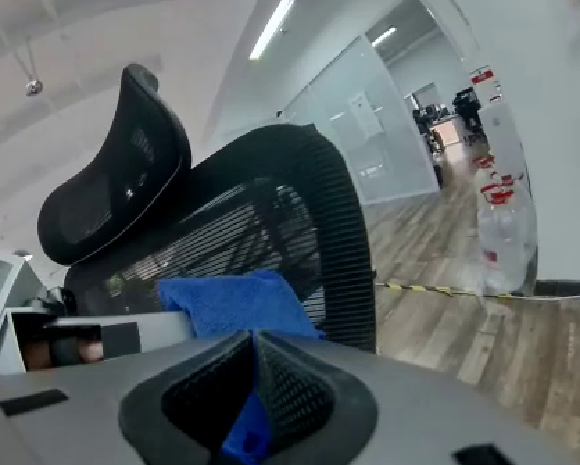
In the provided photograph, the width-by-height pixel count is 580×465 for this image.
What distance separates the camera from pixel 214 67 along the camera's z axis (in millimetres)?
1656

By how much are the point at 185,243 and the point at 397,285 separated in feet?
5.02

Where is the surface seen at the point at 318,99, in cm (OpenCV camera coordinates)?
(53.4, -222.8, 321.0)

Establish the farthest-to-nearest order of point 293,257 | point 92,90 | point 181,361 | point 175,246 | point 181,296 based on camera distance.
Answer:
point 92,90, point 175,246, point 293,257, point 181,296, point 181,361

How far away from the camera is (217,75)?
1.71m

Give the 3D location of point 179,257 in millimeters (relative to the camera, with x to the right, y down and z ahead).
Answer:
(-115, 27, 201)

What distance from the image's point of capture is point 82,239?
0.744 ft

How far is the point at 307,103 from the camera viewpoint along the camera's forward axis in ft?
11.16

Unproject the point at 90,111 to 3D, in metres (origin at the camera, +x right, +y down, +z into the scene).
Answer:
(-3.172, -2.008, 2.206)

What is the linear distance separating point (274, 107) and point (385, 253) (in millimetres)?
3545

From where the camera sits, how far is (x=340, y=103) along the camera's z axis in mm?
2996

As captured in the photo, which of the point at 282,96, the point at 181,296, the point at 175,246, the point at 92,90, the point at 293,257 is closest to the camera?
the point at 181,296

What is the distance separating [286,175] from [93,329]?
0.17 metres

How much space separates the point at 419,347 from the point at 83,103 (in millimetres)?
4654

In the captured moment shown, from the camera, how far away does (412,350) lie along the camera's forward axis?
89.6 centimetres

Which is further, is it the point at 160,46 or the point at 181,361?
the point at 160,46

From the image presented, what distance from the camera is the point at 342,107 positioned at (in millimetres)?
3023

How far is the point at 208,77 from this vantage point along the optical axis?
5.961 feet

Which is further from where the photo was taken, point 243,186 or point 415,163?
point 415,163

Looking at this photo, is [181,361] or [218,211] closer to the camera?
[181,361]

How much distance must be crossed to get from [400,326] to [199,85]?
9.772ft

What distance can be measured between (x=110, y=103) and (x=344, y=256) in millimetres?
4305

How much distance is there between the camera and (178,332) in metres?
0.12
